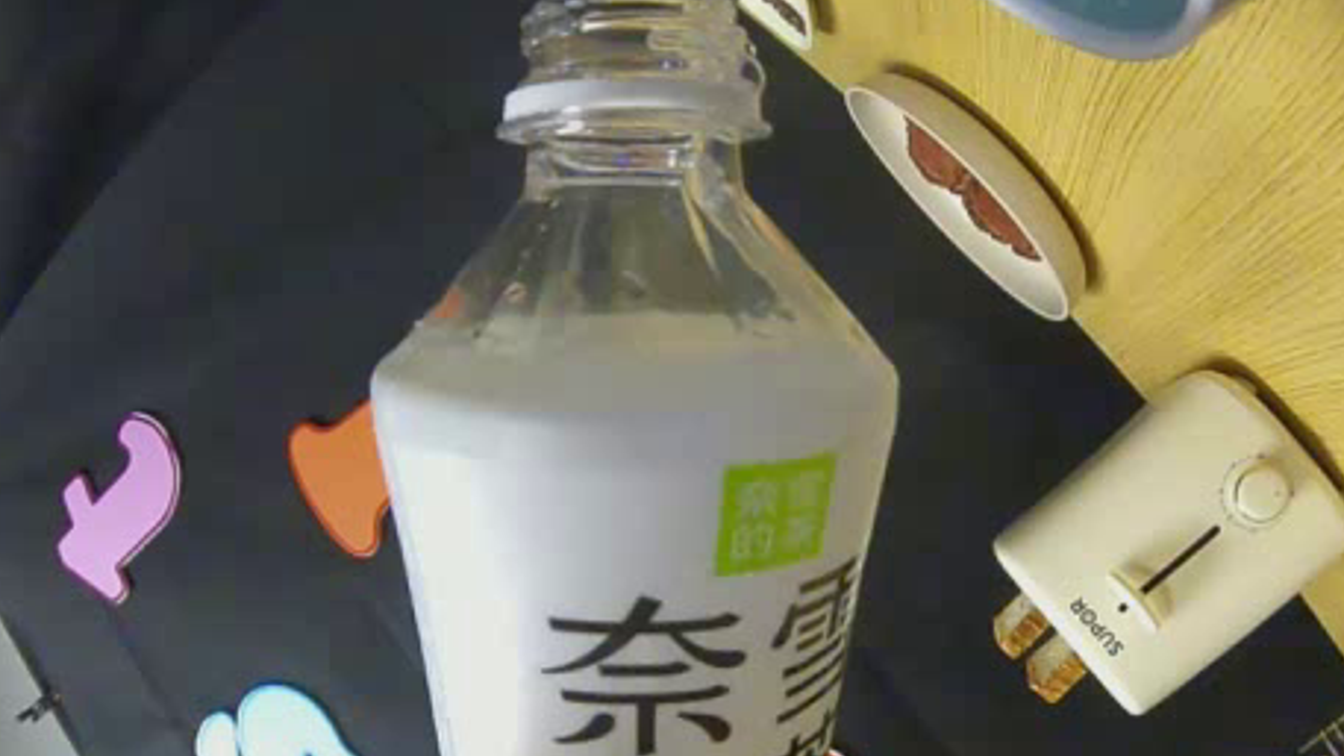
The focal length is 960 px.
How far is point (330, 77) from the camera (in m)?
0.975
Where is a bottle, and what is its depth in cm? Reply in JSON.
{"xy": [630, 392], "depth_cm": 8.3}
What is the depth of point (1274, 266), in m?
0.251
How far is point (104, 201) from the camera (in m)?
1.160
